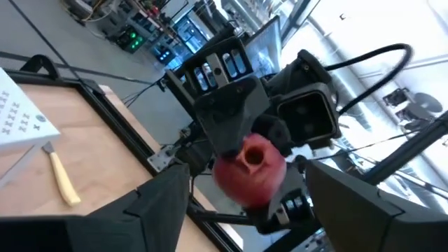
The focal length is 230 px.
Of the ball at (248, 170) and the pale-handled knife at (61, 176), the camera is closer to the ball.
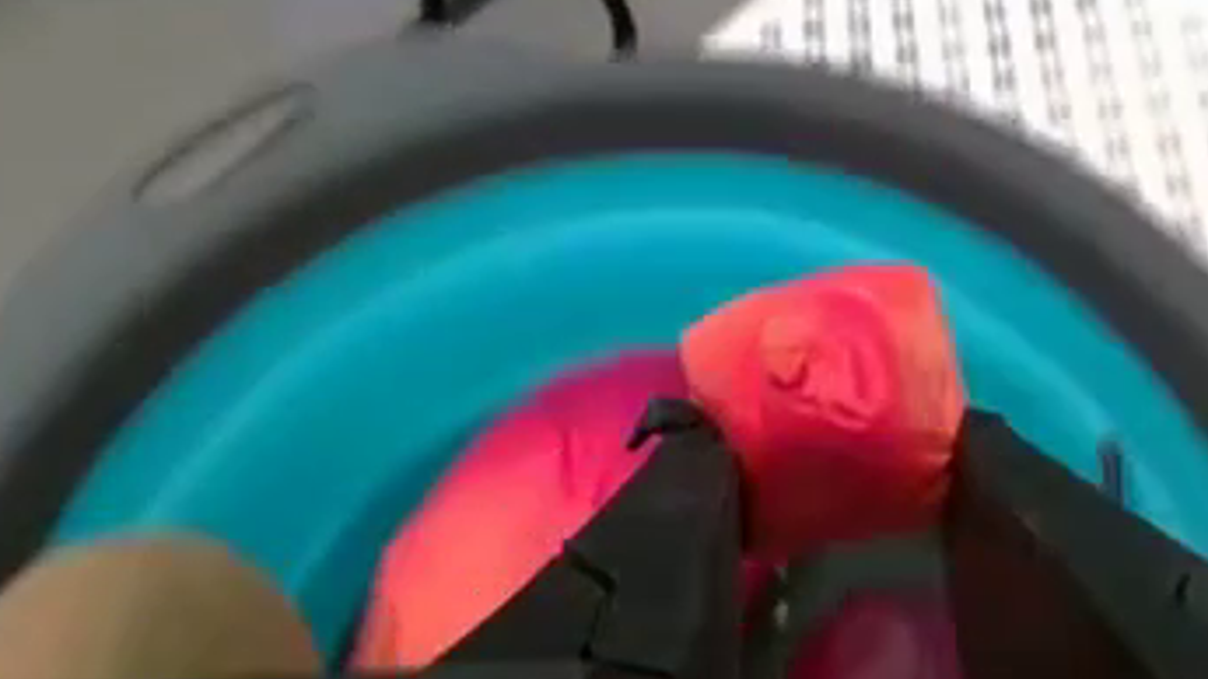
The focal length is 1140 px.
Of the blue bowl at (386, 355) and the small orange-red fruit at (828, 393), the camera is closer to the small orange-red fruit.
